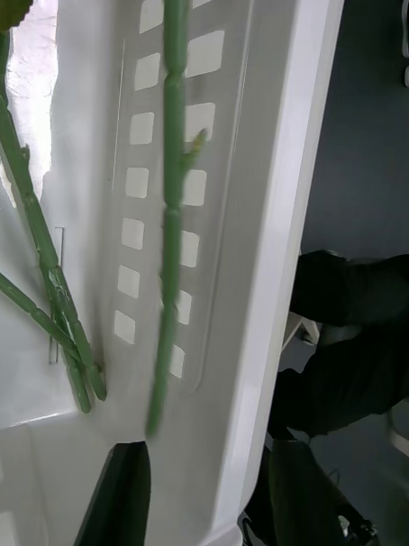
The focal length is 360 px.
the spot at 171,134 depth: 142 mm
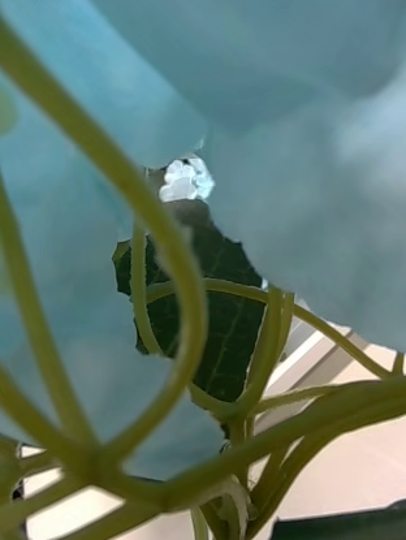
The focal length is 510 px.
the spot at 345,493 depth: 427 mm
